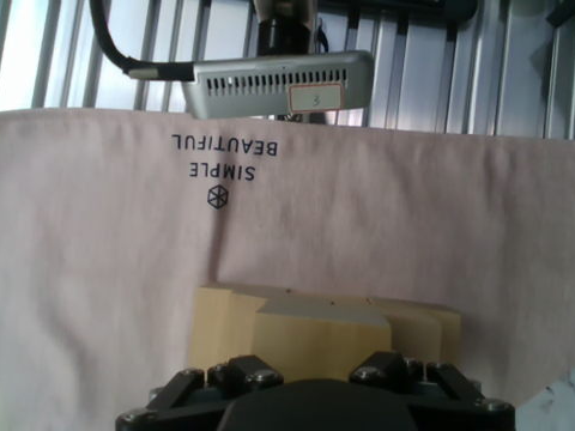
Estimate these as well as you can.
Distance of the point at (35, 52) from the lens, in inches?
17.6 in
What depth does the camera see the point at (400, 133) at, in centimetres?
42.1 cm
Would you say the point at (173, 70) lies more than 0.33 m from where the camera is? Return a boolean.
False
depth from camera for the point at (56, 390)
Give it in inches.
16.8 in
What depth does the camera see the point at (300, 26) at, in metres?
0.282 m
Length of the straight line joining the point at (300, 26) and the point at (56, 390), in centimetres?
32.6 cm
